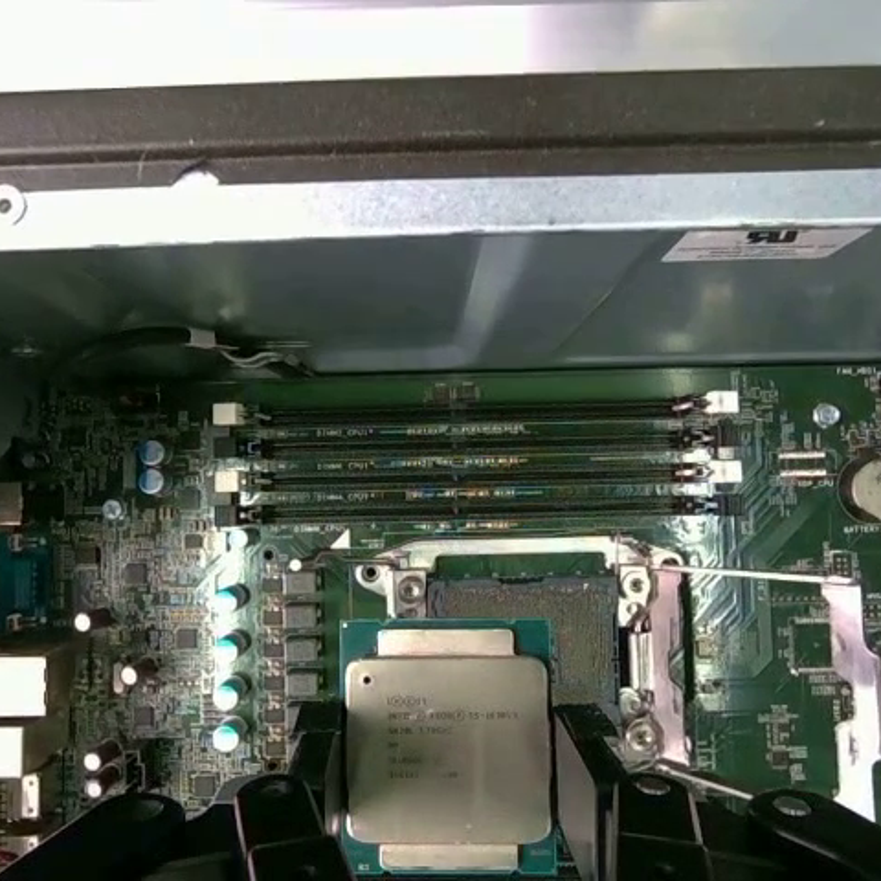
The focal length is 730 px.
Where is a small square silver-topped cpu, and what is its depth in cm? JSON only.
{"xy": [448, 747], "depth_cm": 14.9}
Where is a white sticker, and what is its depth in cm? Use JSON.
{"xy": [705, 246], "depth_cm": 12.4}
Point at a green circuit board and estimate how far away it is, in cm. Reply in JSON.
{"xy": [566, 454], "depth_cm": 22.9}
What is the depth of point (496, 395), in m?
0.231
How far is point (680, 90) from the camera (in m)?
0.083
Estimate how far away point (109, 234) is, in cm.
8.5
